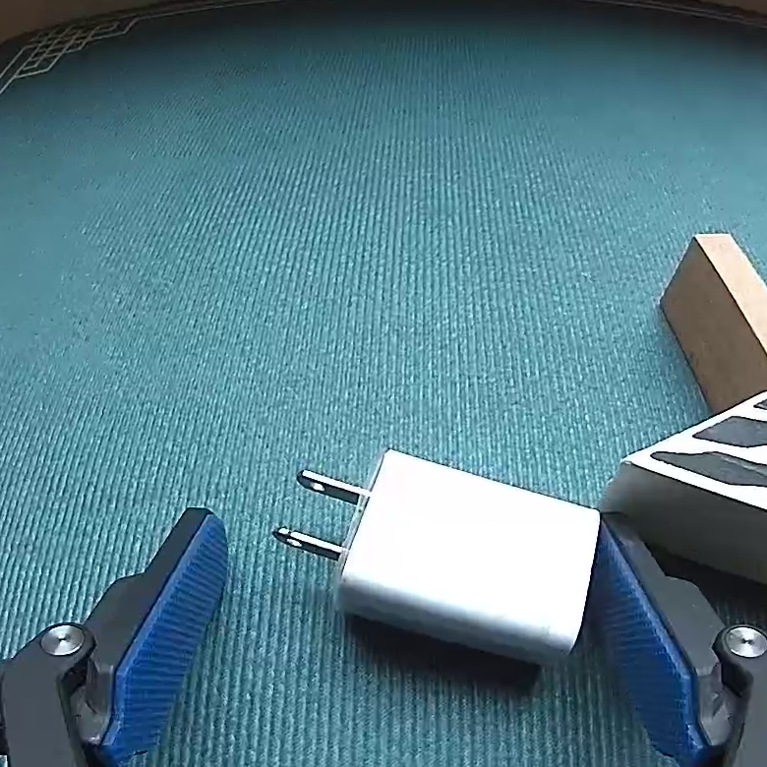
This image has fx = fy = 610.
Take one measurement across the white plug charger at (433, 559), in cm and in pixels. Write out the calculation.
Physical size ~ 3.1 cm
Edges: (412, 633), (460, 470)
Size in the image = sqrt((460 - 412)**2 + (633 - 470)**2) = 170 px
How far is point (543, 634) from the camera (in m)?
0.093
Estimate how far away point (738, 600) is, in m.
0.112
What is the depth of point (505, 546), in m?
0.101
